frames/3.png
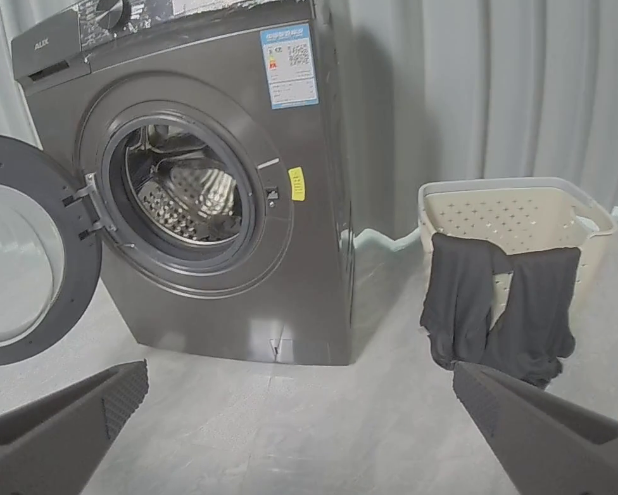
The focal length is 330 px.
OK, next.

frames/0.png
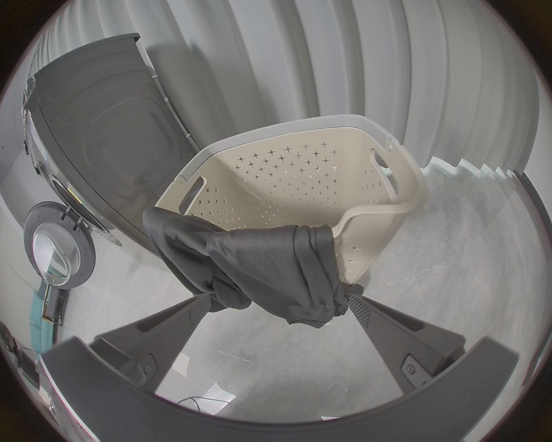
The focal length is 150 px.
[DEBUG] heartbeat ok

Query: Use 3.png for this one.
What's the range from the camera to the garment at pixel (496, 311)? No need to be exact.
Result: 57 cm
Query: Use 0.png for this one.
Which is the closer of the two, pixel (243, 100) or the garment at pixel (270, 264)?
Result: the garment at pixel (270, 264)
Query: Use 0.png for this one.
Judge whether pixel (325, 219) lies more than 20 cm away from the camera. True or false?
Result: true
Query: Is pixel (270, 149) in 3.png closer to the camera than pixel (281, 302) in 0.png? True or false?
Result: false
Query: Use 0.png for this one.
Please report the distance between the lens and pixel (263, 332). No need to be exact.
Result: 35 cm
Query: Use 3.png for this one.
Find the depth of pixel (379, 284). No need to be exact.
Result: 100 cm
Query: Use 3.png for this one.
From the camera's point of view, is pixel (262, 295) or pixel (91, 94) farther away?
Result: pixel (262, 295)
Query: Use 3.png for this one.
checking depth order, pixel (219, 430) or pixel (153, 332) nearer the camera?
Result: pixel (219, 430)
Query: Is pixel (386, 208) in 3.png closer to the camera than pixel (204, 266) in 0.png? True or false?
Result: false
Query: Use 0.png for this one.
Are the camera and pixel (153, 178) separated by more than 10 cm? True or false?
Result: true
